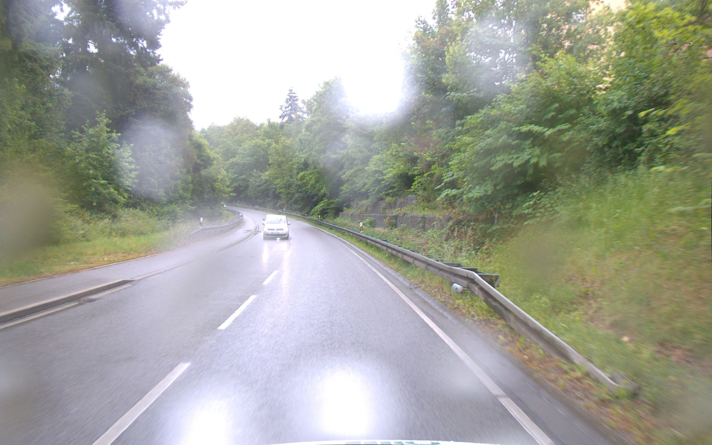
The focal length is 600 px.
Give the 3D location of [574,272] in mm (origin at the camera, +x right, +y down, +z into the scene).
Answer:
(3793, 903, 10687)

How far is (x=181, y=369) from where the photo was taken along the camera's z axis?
6314 mm

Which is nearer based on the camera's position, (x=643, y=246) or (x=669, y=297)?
(x=669, y=297)

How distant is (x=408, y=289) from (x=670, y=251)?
6.42 metres

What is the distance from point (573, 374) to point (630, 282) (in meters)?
3.60

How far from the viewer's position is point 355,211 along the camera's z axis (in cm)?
5298

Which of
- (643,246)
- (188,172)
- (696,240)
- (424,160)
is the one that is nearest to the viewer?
(696,240)

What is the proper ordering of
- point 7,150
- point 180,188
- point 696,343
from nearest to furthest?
point 696,343
point 7,150
point 180,188

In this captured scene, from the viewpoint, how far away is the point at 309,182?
72.5 metres

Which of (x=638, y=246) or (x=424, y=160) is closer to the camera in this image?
(x=638, y=246)

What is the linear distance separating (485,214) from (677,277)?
8.46 metres

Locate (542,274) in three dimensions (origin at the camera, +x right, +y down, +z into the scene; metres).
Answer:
(3.50, 1.04, 11.62)

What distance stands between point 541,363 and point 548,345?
0.48 metres

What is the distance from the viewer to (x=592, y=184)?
542 inches

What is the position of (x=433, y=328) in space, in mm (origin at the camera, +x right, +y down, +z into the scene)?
(1061, 1542, 8832)

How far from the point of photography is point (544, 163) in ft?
48.7

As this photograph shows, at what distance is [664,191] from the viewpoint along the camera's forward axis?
1041 centimetres

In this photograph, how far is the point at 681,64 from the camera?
13.7 metres

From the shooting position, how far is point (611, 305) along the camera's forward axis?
8691 mm

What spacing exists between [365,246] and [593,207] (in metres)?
19.8

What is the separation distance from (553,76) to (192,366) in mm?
13701

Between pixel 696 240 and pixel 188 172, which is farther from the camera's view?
pixel 188 172

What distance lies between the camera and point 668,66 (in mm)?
13352
